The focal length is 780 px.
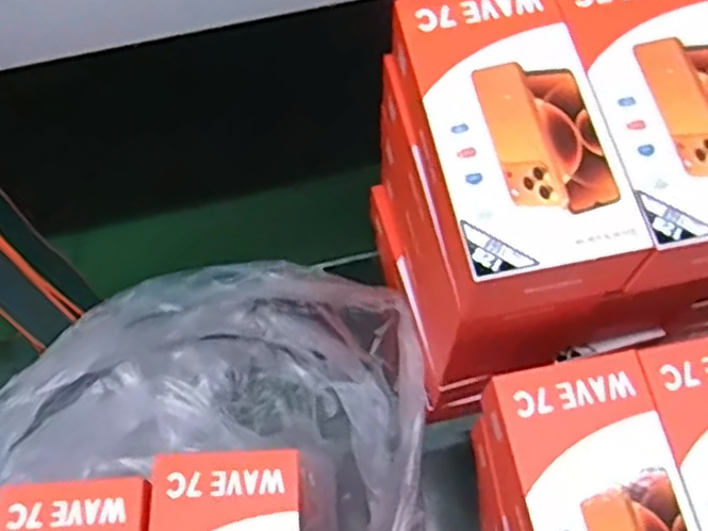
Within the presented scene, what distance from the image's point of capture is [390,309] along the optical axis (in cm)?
63.4

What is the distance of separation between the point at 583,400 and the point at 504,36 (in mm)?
220

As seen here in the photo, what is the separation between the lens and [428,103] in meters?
0.419

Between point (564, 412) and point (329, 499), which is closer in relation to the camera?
point (564, 412)

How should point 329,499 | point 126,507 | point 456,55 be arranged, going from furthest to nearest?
point 329,499
point 126,507
point 456,55

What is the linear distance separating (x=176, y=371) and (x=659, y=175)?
0.424 metres

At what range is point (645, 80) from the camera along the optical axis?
1.395 ft

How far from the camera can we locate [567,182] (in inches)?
15.64

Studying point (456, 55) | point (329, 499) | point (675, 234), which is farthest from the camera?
point (329, 499)

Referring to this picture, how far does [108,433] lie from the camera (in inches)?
24.22

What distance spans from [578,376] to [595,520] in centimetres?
8.4

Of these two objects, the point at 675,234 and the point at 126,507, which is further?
the point at 126,507

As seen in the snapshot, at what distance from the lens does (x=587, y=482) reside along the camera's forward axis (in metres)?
0.453

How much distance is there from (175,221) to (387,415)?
0.283 metres

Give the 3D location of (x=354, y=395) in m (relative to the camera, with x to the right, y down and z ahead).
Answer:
(0.000, 0.112, 0.681)

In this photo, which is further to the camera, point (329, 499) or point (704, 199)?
point (329, 499)

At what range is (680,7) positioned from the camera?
44.3cm

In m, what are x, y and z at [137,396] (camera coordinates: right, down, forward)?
(-0.175, 0.105, 0.634)

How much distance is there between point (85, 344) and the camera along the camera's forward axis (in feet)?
1.924

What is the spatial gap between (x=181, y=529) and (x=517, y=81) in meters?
0.330

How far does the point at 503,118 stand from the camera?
414mm

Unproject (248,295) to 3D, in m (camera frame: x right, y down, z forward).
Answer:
(-0.080, 0.022, 0.591)

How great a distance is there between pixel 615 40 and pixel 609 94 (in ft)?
0.122
